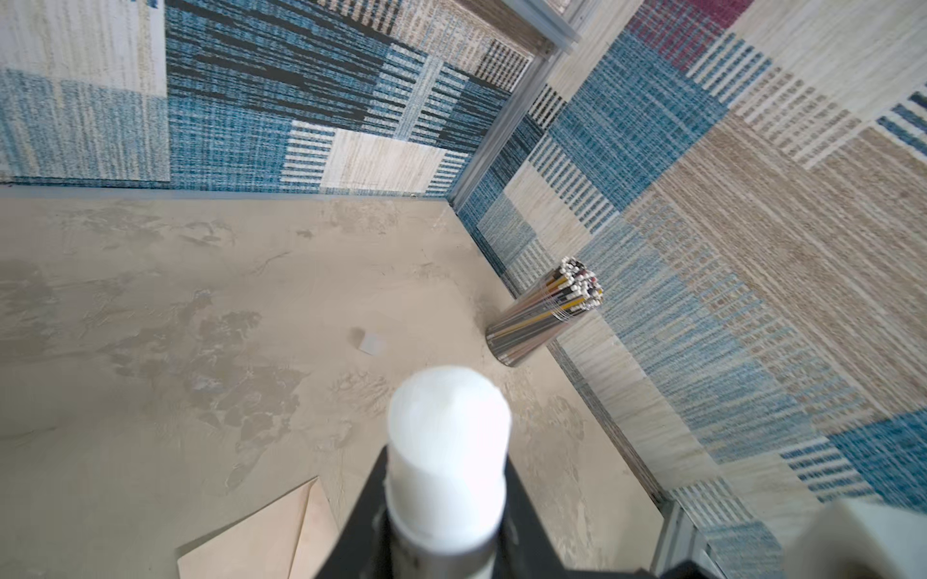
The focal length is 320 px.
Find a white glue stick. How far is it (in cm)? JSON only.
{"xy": [449, 420], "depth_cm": 6.0}
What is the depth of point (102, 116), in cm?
35.2
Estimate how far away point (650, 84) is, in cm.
52.6
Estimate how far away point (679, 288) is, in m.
0.535
